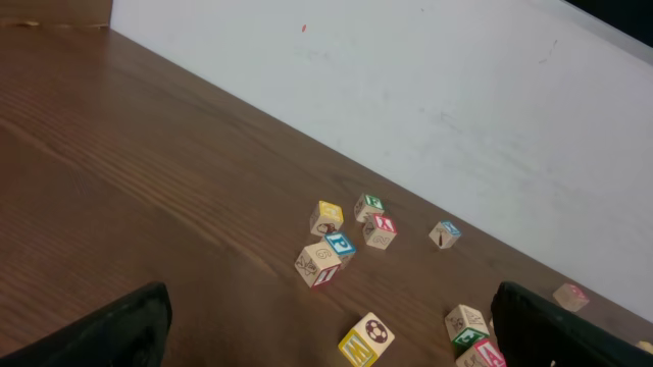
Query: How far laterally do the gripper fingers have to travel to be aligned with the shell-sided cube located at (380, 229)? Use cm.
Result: Right by 6.5 cm
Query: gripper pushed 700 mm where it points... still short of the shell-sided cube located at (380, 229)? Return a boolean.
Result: False
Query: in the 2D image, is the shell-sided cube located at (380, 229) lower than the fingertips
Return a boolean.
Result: False
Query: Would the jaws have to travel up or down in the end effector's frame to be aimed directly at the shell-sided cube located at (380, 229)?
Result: Down
